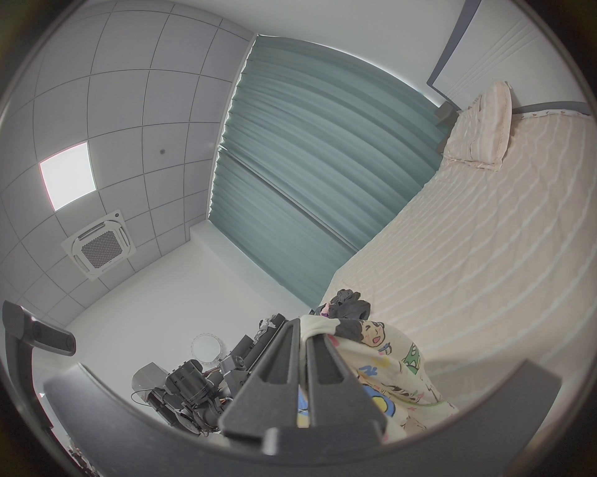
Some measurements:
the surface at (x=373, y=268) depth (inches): 39.4
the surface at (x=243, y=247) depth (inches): 118.1
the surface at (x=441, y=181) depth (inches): 30.5
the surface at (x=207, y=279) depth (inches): 108.7
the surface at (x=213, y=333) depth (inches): 87.1
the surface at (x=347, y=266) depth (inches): 61.8
